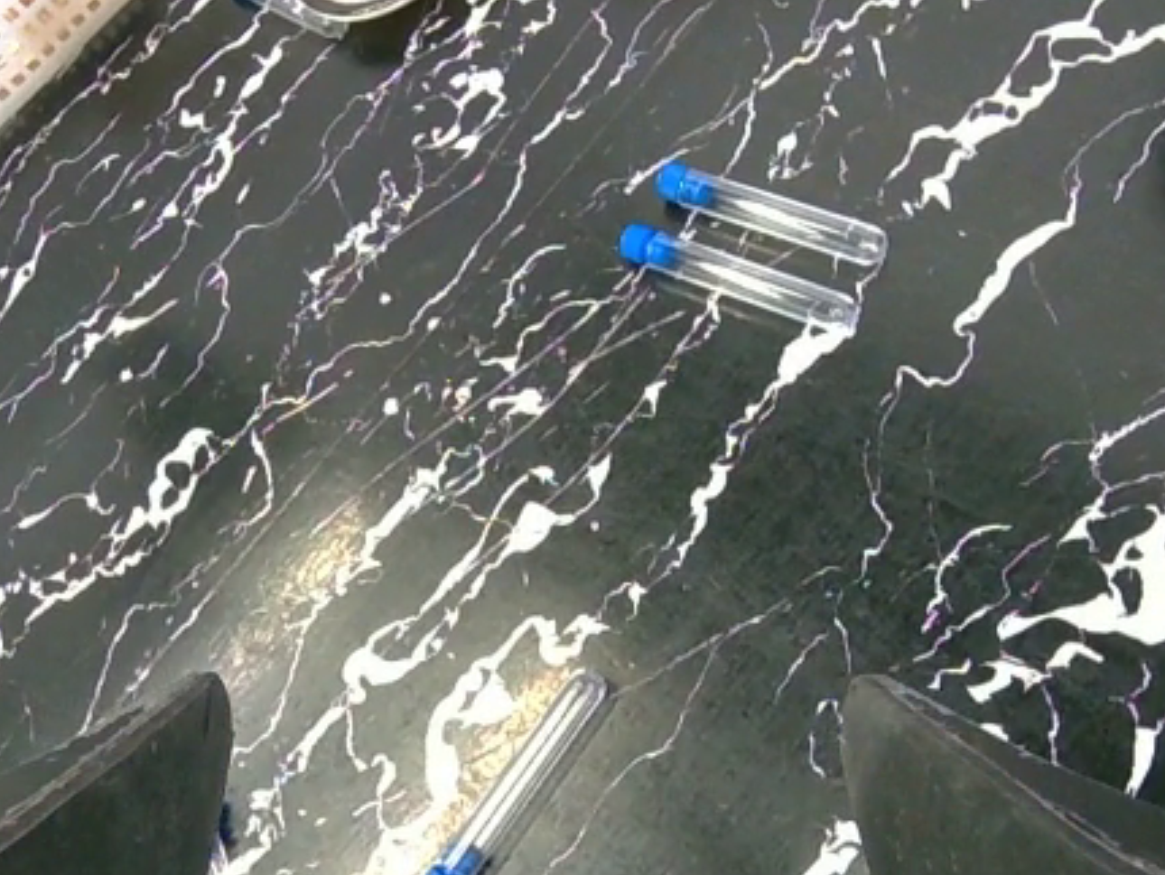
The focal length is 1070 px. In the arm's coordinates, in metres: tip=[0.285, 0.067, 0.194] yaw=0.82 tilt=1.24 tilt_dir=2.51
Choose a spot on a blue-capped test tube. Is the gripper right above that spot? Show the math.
Blue-capped test tube: at (716, 272)
Going straight down, the gripper lands at: (738, 832)
Gap right in the image ≈ 0.006 m, after correcting for the viewing angle (in raw pixels, the point is left of the landing spot)
Gap up in the image ≈ 0.190 m
Image right, in the arm's axes = (cos(yaw), sin(yaw)) = (cos(0.82), sin(0.82)) = (0.682, 0.731)
Image up, in the arm's axes = (-sin(yaw), cos(yaw)) = (-0.731, 0.682)
Move = gap right · image right + gap up · image up = 0.006 · (0.682, 0.731) + 0.190 · (-0.731, 0.682) = (-0.135, 0.134) m
New position = tip + move = (0.285, 0.067) + (-0.135, 0.134) = (0.150, 0.201) m
Distance to move = √((-0.135)² + 0.134²) = 0.190 m
Lined up (within 0.02 m)? 0.190 ≥ 0.02, so no
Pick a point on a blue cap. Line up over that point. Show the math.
Blue cap: at (681, 185)
Going straight down, the gripper lands at: (738, 832)
Gap right in the image ≈ -0.003 m
Gap up in the image ≈ 0.222 m
Image right, in the arm's axes = (cos(yaw), sin(yaw)) = (cos(0.82), sin(0.82)) = (0.682, 0.731)
Image up, in the arm's axes = (-sin(yaw), cos(yaw)) = (-0.731, 0.682)
Move = gap right · image right + gap up · image up = -0.003 · (0.682, 0.731) + 0.222 · (-0.731, 0.682) = (-0.164, 0.149) m
New position = tip + move = (0.285, 0.067) + (-0.164, 0.149) = (0.121, 0.216) m
Distance to move = √((-0.164)² + 0.149²) = 0.222 m
Lined up already (within 0.02 m)? 0.222 ≥ 0.02, so no
